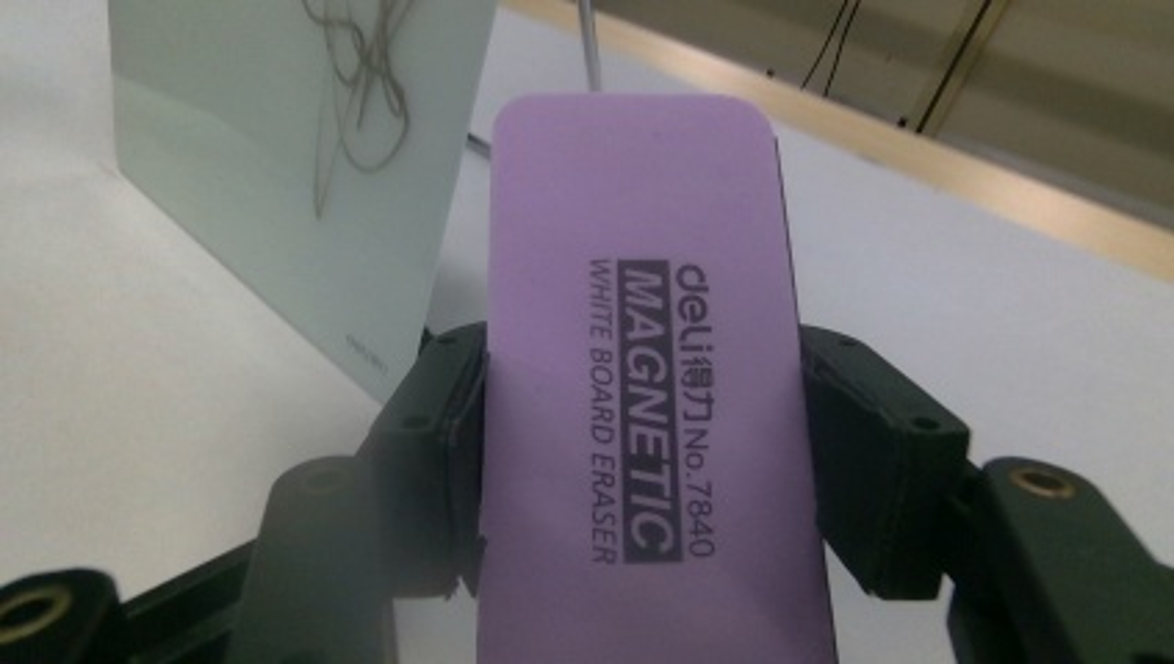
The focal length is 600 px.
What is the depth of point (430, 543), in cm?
7.4
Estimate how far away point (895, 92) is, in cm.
128.9
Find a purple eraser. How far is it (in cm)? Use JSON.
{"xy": [654, 565], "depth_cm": 8.3}
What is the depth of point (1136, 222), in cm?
37.3
